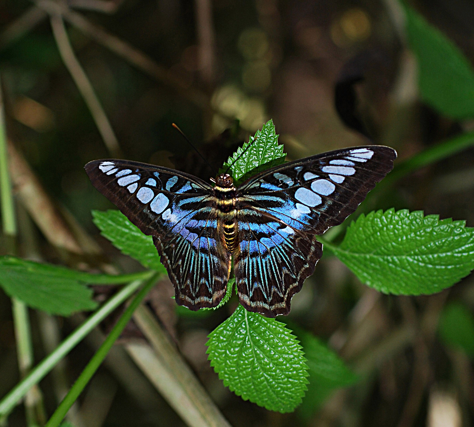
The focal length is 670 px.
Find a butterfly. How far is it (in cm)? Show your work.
Pixel: (243, 221)
Edge pixels: (142, 231), (390, 169)
Size in pixels = sqrt((390 - 142)^2 + (231 - 169)^2) = 256 px
Real size ≈ 8.0 cm
Distance from the camera = focal length * real size / size in pixels = 670 * 8.0 / 256 = 20.9 cm
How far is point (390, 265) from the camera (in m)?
0.206
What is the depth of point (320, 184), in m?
0.208
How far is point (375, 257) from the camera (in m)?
0.208
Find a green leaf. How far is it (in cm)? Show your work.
Pixel: (259, 360)
Edge pixels: (222, 323), (300, 401)
Size in pixels = sqrt((300 - 222)^2 + (401 - 323)^2) = 110 px
Real size ≈ 3.2 cm
Distance from the camera = focal length * real size / size in pixels = 670 * 3.2 / 110 = 19.5 cm
